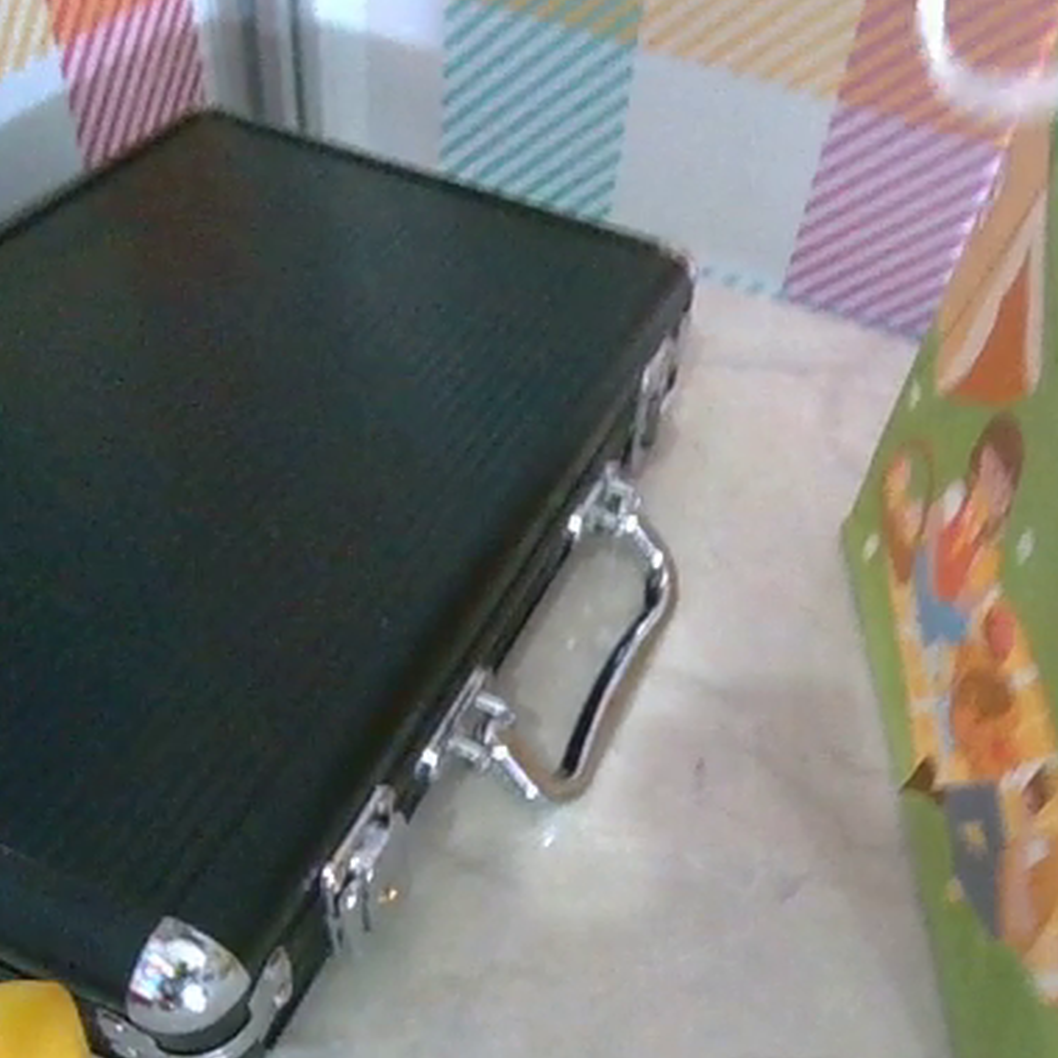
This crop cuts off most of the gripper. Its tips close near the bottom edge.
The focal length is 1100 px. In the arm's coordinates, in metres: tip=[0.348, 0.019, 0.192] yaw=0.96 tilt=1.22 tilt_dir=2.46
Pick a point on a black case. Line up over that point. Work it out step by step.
Black case: pixel (109, 597)
Going straight down, the gripper lands: below the image
Error right in the image ≈ -0.098 m
Error up in the image ≈ 0.134 m
Image right, in the arm's axes = (cos(yaw), sin(yaw)) = (cos(0.96), sin(0.96)) = (0.574, 0.819)
Image up, in the arm's axes = (-sin(yaw), cos(yaw)) = (-0.819, 0.574)
Move = error right × image right + error up × image up = -0.098 × (0.574, 0.819) + 0.134 × (-0.819, 0.574) = (-0.166, -0.003) m
Target = tip + move = (0.348, 0.019) + (-0.166, -0.003) = (0.182, 0.016) m
Length of the move = √((-0.166)² + (-0.003)²) = 0.166 m
Lined up already (within 0.02 m)? 0.166 ≥ 0.02, so no
